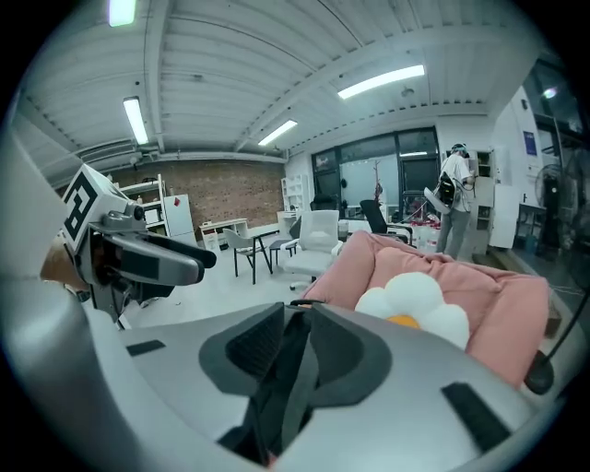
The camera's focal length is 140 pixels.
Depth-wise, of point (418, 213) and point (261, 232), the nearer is point (418, 213).
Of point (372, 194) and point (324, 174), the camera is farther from point (324, 174).
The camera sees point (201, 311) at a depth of 4.3 ft.
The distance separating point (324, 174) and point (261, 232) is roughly 9.3 ft.
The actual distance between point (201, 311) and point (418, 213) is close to 14.2 ft.
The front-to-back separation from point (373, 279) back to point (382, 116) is 6.1 ft.
